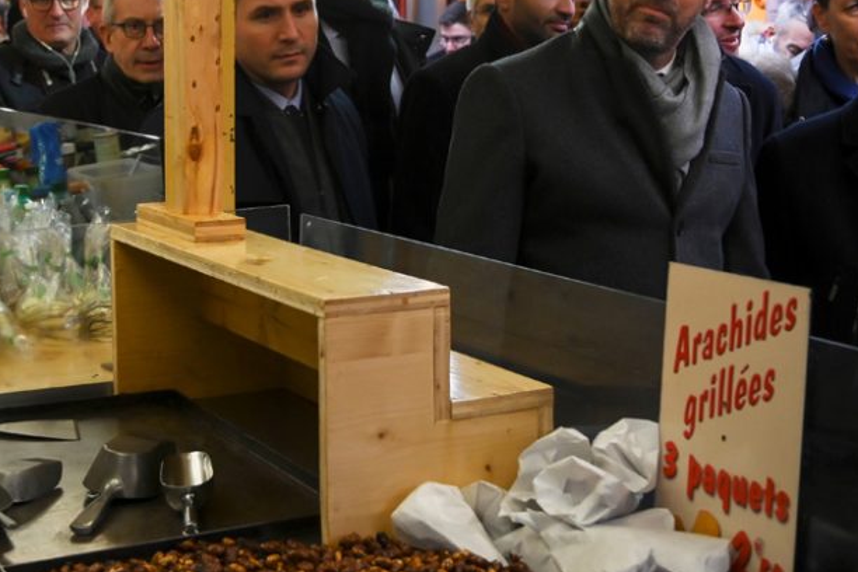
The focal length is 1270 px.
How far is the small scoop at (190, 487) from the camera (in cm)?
202.9
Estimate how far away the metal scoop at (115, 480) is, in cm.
207.2
